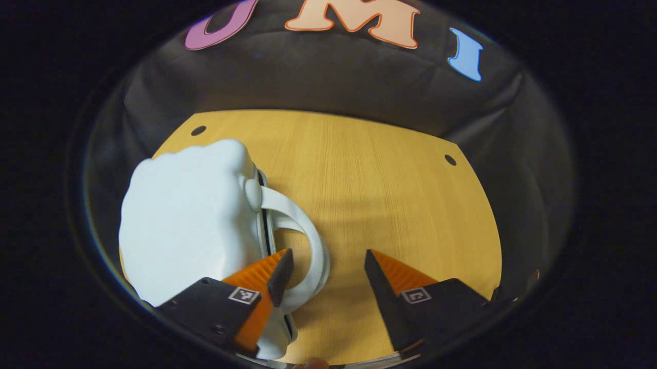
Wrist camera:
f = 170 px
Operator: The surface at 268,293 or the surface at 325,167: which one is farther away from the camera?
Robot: the surface at 325,167
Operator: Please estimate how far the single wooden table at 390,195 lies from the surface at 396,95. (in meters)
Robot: 0.347m
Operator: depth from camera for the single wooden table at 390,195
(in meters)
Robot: 0.331m
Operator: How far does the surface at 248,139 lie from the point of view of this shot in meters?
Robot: 0.380m
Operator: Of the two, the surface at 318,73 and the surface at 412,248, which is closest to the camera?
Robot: the surface at 412,248
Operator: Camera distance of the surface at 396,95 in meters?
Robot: 0.392m
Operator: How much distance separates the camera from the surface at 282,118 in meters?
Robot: 0.453m
